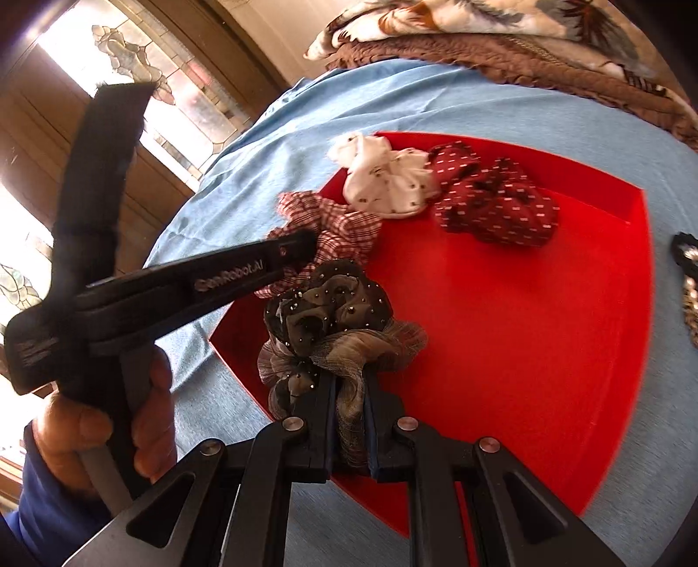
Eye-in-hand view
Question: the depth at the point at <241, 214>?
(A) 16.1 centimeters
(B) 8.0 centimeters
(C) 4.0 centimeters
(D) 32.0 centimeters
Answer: (D) 32.0 centimeters

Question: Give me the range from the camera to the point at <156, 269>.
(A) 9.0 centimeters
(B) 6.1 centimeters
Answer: (B) 6.1 centimeters

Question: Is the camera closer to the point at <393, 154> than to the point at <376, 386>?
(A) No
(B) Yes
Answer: (A) No

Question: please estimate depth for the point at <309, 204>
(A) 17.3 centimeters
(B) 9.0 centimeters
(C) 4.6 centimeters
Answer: (A) 17.3 centimeters

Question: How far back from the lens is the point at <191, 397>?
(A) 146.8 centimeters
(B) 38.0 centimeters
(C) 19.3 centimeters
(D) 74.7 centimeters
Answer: (C) 19.3 centimeters

